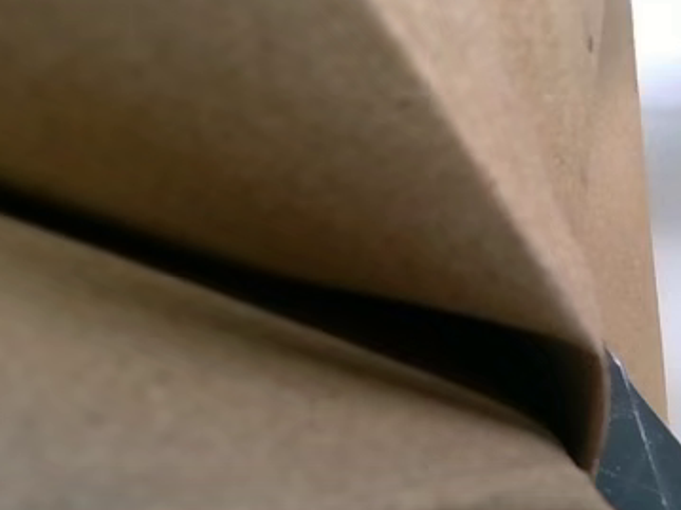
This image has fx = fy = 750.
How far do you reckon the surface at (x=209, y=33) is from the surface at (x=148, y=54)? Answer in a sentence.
distance from the surface at (x=209, y=33) to the surface at (x=148, y=54) is roughly 0.2 inches
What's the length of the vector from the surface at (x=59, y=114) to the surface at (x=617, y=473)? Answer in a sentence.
Taking depth into account, the surface at (x=59, y=114) and the surface at (x=617, y=473) are 2.1 inches apart.
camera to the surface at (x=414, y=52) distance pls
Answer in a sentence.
The distance between the lens and the surface at (x=414, y=52) is 2.4 inches.
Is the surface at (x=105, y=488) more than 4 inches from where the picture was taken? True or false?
False.
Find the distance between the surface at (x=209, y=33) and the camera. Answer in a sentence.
The camera's distance to the surface at (x=209, y=33) comes out to 2.2 inches.
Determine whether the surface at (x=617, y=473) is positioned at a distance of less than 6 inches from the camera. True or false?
True.
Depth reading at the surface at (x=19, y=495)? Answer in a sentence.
Measured from the camera, the surface at (x=19, y=495) is 1.7 inches away.
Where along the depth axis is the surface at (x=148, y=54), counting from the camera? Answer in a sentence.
In camera coordinates, the surface at (x=148, y=54) has a depth of 2.2 inches.
